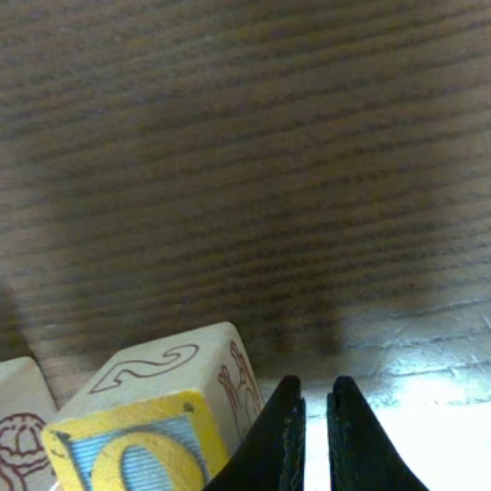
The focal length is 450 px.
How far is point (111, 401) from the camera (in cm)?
7.8
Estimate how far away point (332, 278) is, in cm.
10.0
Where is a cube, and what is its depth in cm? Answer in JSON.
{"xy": [147, 431], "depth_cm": 7.6}
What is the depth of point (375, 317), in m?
0.102
